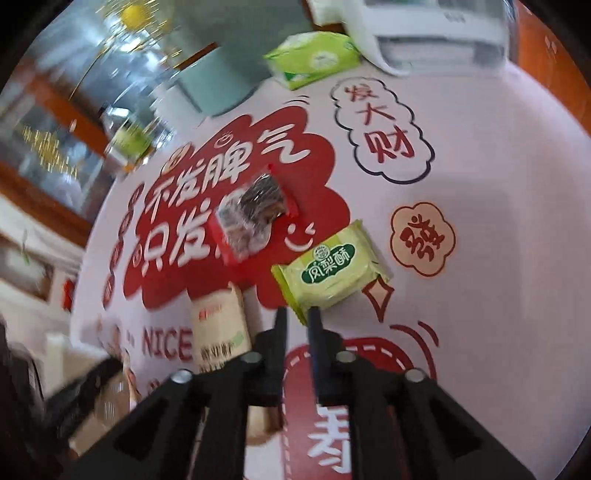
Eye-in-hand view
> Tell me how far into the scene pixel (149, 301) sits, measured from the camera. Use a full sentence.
From the viewpoint of this photo, pixel (149, 301) is 22.5 cm away.
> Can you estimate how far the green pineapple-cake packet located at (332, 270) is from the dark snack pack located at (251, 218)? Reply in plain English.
Straight-line distance, the dark snack pack located at (251, 218) to the green pineapple-cake packet located at (332, 270): 9.4 cm.
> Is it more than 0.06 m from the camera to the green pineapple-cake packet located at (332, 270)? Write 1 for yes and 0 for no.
1
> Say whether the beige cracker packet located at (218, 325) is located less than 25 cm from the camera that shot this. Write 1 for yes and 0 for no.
1
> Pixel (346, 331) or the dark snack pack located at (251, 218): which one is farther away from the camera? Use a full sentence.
In terms of distance to the camera, between pixel (346, 331) and the dark snack pack located at (251, 218) the larger belongs to the dark snack pack located at (251, 218).
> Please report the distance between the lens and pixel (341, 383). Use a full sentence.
Pixel (341, 383) has a depth from the camera of 6.9 cm.
